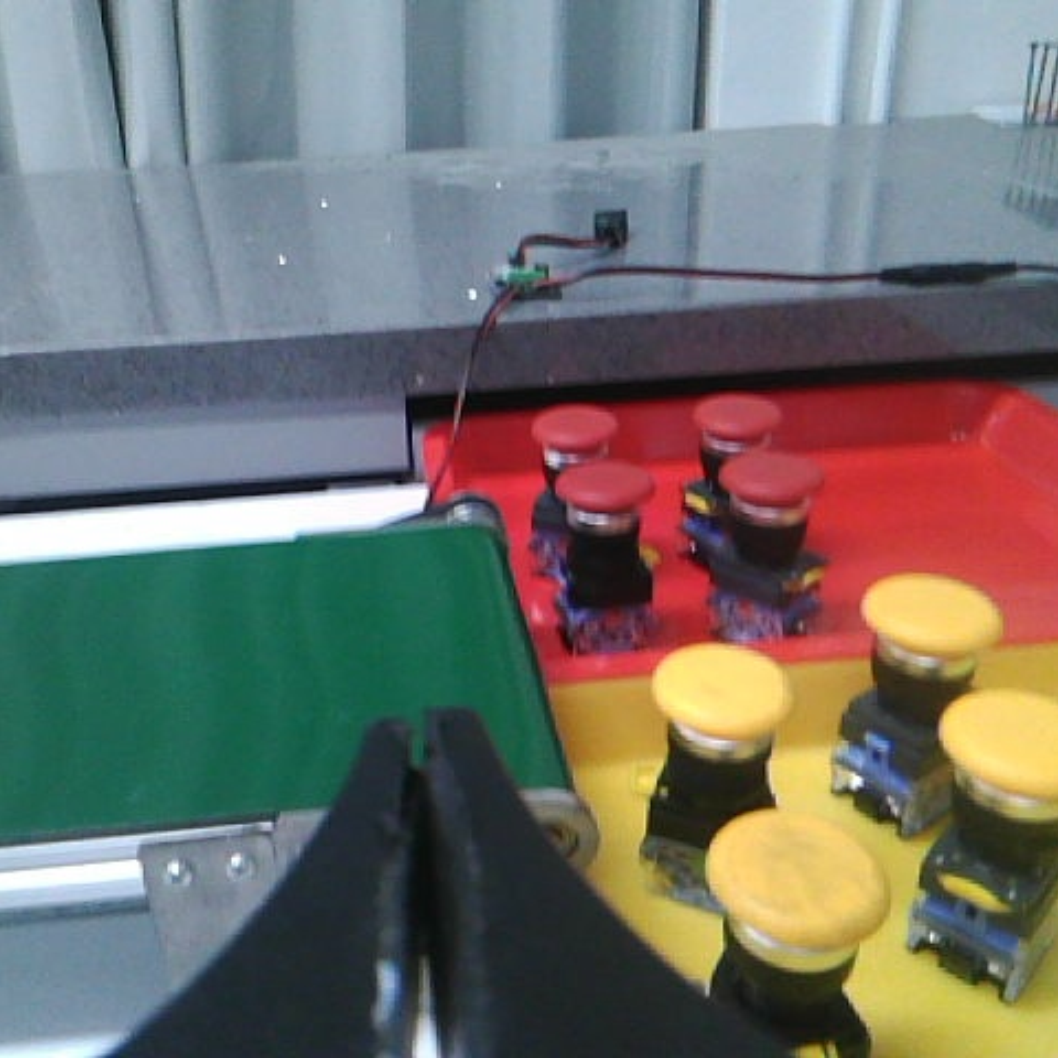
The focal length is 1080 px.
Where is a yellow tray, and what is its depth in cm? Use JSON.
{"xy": [920, 1012], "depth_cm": 29.3}
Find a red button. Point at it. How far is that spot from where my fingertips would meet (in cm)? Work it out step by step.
Where the fingertips would meet: at (440, 801), depth ≈ 11.7 cm
Red button: at (607, 486), depth ≈ 41.5 cm
Ahead = object depth - fingertip depth = 41.5 - 11.7 = 29.8 cm
Right of the fingertips ≈ 7.2 cm
Down from the fingertips ≈ -3.9 cm
Total distance = √(ahead² + right² + down²) = √(29.8² + 7.2² + (-3.9)²) = 30.9 cm
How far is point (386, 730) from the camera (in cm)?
11.3
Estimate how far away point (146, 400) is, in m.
0.566
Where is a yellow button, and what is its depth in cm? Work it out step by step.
Pixel: (719, 688)
Edges: (653, 692), (790, 692)
Span in pixels = 790 - 653 = 137 px
True span ≈ 3.6 cm
Distance = focal length · true span / span in pixels = 1080 · 3.6 / 137 = 28.4 cm
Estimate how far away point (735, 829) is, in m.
0.250
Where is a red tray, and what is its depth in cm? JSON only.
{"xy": [959, 479], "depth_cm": 56.6}
